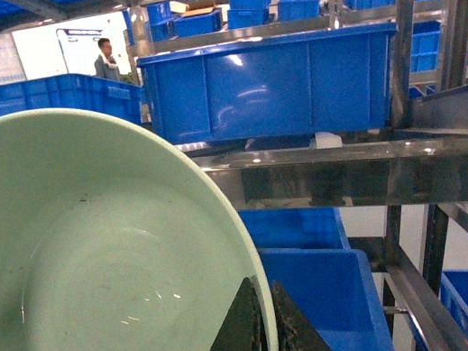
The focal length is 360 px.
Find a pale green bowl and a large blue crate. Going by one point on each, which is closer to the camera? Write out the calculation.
Pale green bowl: at (93, 258), depth ≈ 13.1 cm
Large blue crate: at (230, 96), depth ≈ 69.8 cm
Compare the depths: 13.1 < 69.8
Answer: pale green bowl
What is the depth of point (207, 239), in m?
0.114
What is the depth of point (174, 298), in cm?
12.4
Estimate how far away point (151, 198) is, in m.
0.121
